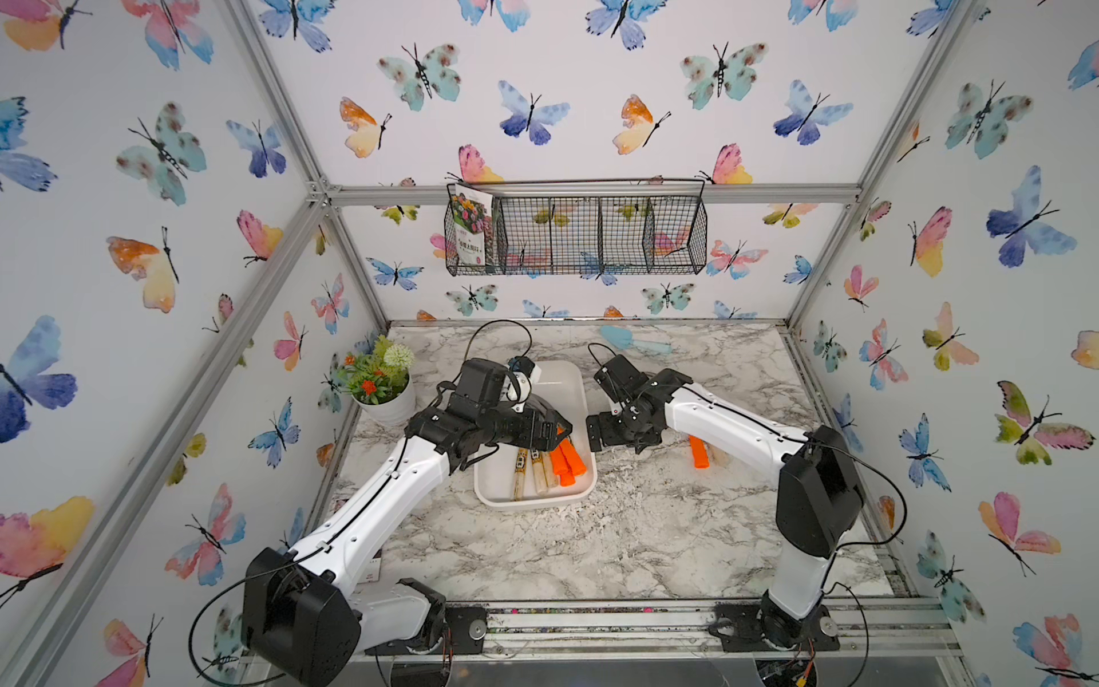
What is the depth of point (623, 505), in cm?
90.2
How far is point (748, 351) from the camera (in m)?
1.175
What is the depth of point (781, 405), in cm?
105.9
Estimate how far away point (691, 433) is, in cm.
60.1
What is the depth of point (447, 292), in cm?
120.4
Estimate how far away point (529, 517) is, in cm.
88.5
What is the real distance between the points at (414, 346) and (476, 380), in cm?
66.1
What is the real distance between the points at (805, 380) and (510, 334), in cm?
80.0
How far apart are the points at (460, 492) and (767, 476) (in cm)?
63.1
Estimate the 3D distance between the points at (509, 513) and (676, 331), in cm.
67.5
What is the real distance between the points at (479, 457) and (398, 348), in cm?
40.1
